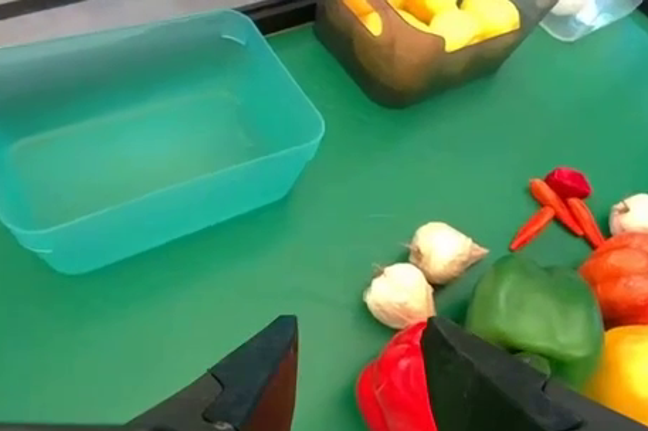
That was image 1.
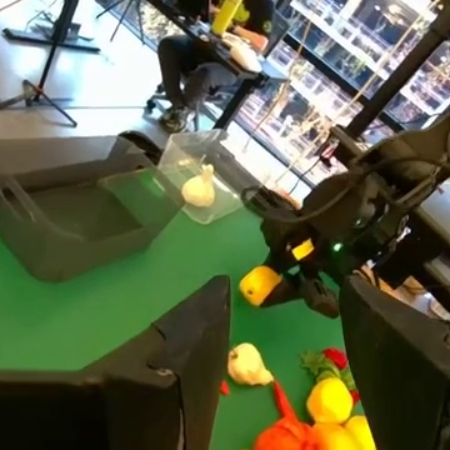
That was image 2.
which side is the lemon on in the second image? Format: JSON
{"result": "right"}
